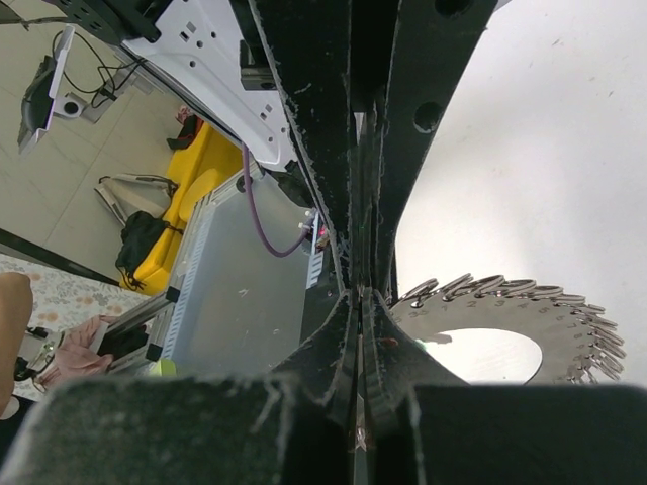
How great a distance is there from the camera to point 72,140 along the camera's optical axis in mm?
2733

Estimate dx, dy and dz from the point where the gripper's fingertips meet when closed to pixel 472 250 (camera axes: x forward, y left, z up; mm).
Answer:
(287, -140, 11)

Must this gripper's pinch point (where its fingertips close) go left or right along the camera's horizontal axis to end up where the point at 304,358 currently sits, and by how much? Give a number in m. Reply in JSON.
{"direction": "left", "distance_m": 0.017}

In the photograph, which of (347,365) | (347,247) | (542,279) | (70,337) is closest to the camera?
(347,365)

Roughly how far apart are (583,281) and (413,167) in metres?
0.288

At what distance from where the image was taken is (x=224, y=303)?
74.8 centimetres

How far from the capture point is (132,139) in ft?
9.837

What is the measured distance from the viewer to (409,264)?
489 mm

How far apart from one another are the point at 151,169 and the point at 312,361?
10.440ft

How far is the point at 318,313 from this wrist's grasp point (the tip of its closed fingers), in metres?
0.414

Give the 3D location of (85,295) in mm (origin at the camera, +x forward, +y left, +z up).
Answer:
(2408, 1243, -280)

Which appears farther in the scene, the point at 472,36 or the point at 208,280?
the point at 208,280

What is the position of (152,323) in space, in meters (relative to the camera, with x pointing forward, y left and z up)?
(0.907, 0.340, -0.164)

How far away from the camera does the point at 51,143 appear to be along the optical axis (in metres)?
2.647

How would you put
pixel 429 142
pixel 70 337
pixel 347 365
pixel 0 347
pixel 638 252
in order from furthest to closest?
pixel 70 337 → pixel 0 347 → pixel 638 252 → pixel 429 142 → pixel 347 365

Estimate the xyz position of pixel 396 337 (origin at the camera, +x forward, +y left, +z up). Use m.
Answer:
(0.098, -0.017, -0.022)

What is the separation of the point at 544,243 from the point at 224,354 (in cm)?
47.9

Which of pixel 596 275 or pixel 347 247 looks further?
pixel 596 275

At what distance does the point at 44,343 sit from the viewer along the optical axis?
3.216ft

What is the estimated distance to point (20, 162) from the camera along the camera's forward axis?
8.255ft

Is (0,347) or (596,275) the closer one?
(596,275)

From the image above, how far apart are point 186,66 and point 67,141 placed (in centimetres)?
268.3

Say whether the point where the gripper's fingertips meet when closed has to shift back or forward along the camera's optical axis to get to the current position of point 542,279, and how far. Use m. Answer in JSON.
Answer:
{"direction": "forward", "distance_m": 0.216}

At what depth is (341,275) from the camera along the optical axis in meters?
0.151

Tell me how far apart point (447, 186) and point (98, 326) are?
847mm

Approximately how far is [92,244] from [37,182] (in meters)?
0.426

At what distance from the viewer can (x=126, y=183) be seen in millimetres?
2778
